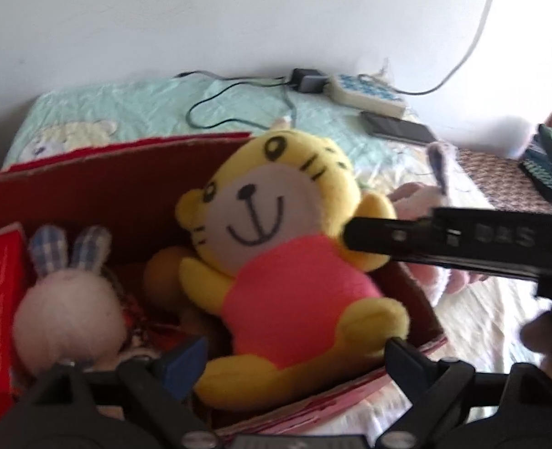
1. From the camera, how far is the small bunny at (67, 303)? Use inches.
6.7 in.
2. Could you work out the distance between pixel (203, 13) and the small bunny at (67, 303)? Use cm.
55.1 cm.
